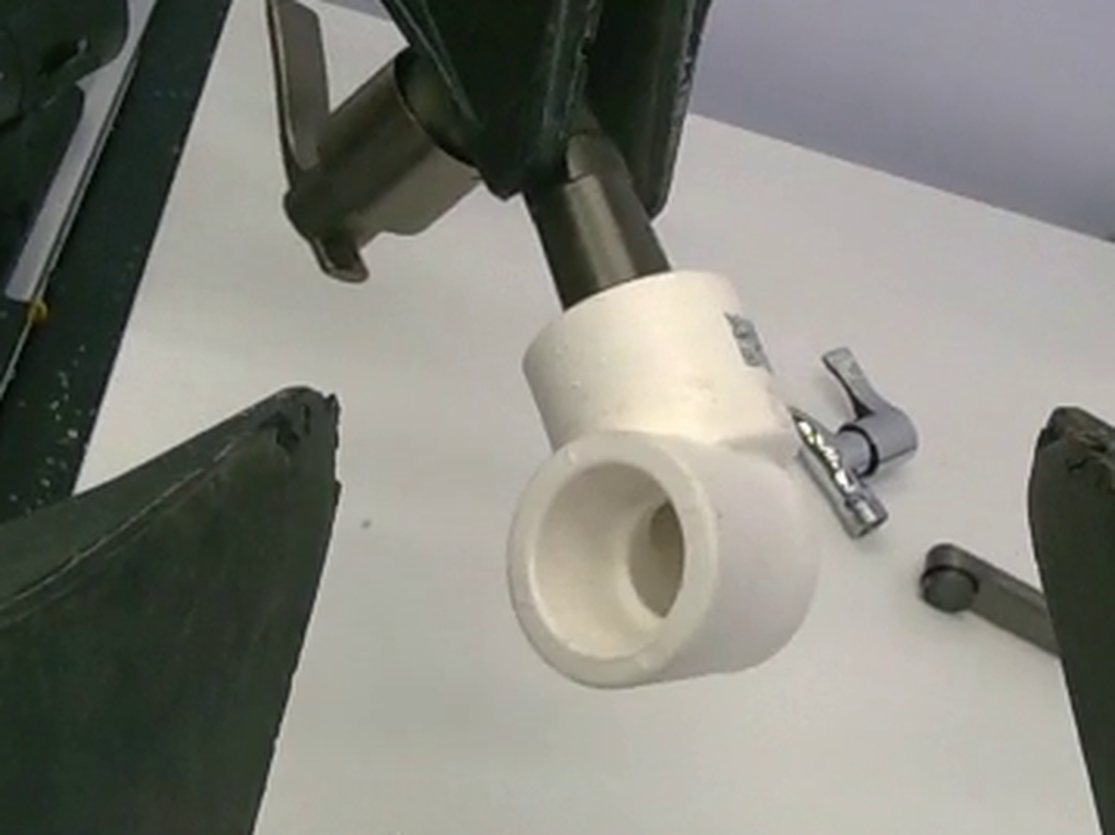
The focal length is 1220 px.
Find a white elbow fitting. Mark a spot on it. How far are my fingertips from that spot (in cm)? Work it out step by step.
Where the fingertips would meet: pixel (674, 428), depth ≈ 14.9 cm
White elbow fitting: pixel (663, 554), depth ≈ 16.9 cm
Ahead = object depth - fingertip depth = 16.9 - 14.9 = 2.0 cm
Right of the fingertips ≈ -0.2 cm
Down from the fingertips ≈ 2.0 cm
Straight-line distance = sqrt(ahead^2 + right^2 + down^2) = sqrt(2.0^2 + (-0.2)^2 + 2.0^2) = 2.8 cm
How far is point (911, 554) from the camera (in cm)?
57.9
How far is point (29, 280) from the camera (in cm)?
48.1
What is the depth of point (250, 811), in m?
0.123
